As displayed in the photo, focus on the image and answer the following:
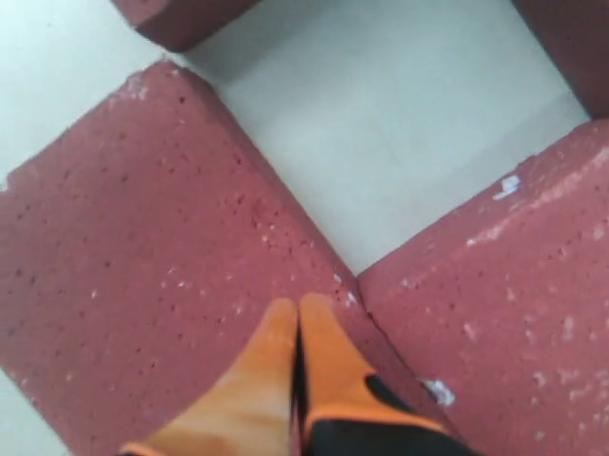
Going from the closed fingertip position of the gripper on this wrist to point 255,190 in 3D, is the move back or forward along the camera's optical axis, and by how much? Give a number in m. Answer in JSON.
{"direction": "forward", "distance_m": 0.039}

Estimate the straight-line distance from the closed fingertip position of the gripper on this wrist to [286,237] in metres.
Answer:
0.05

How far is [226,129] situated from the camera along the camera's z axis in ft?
0.53

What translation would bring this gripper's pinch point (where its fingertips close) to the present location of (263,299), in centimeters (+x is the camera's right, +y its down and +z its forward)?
(-1.4, 0.0, 4.4)

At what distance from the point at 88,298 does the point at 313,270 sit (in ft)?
0.26

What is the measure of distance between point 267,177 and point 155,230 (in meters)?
0.04

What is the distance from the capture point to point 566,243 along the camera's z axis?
0.16 metres

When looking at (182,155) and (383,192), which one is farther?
(383,192)

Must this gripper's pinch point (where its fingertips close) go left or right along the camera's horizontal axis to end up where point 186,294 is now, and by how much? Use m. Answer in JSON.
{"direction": "left", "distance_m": 0.041}

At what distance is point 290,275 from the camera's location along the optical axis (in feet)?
0.53

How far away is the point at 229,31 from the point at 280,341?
0.15 meters

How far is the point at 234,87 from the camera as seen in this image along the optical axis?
0.20 meters

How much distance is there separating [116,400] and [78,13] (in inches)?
6.24

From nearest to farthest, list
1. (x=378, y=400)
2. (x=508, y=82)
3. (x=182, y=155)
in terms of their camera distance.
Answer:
(x=378, y=400) < (x=182, y=155) < (x=508, y=82)

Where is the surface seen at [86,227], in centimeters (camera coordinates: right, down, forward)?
(-7.5, 0.7, 16.4)

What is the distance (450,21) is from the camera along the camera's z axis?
0.20 m

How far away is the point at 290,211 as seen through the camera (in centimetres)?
16.6

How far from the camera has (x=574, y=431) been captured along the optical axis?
0.544 ft

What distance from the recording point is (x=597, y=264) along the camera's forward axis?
15.8 centimetres

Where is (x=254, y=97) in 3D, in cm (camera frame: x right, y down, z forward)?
(-2.1, -4.8, 20.4)

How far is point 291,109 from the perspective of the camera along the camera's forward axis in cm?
20.3

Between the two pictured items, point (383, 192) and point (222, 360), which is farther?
point (383, 192)

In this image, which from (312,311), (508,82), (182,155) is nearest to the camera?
(312,311)

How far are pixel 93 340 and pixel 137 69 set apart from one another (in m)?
0.11

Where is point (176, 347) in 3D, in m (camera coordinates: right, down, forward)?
(-0.045, 0.050, 0.168)

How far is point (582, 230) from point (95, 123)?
16.6 cm

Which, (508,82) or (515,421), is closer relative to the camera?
(515,421)
